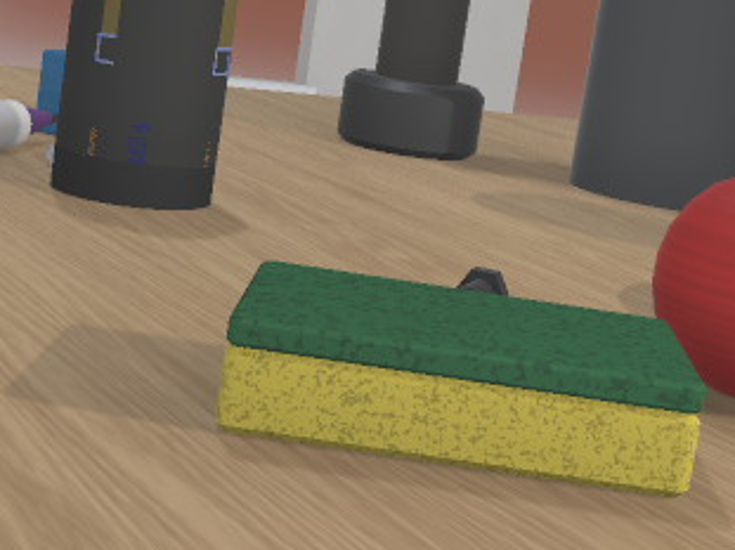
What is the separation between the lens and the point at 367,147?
81.5 centimetres

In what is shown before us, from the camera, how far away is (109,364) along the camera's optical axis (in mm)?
378

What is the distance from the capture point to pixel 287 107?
3.097ft

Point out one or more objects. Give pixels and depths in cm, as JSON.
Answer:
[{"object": "mug", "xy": [674, 88], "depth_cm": 75.2}, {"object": "bottle", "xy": [152, 12], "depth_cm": 55.7}]

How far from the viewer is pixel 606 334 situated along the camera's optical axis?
1.211 feet

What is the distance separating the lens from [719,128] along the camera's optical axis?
75.7cm

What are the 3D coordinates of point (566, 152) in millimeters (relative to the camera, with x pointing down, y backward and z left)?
(-69, -932, -111)

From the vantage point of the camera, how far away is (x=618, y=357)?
1.143 ft

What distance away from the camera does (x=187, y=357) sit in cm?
39.3

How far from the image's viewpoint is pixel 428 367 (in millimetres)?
335

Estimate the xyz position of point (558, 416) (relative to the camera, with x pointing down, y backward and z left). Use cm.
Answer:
(2.8, -33.6, -3.8)
